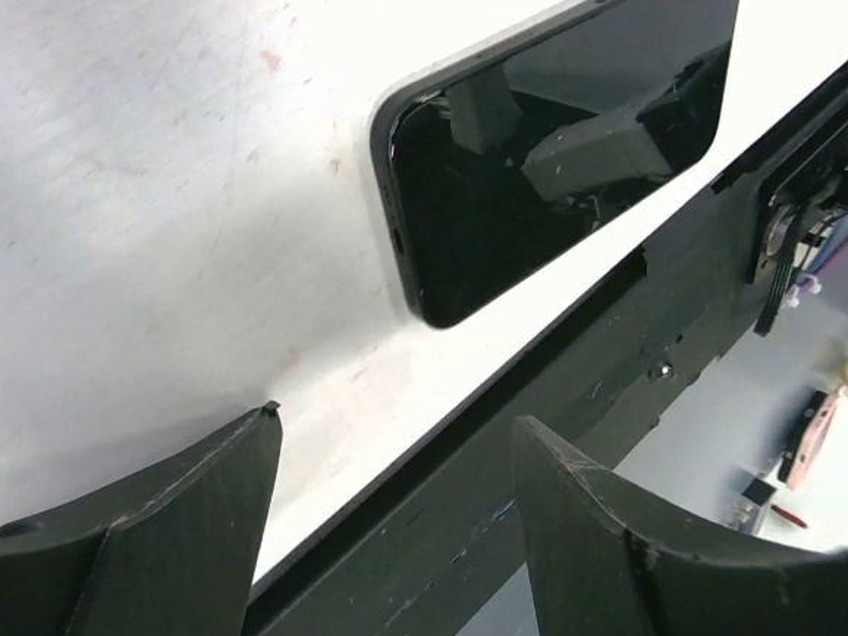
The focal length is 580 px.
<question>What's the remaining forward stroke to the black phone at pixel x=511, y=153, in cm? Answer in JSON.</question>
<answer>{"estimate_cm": 6.6}</answer>
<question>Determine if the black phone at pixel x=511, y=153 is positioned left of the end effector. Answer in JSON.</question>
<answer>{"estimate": false}</answer>
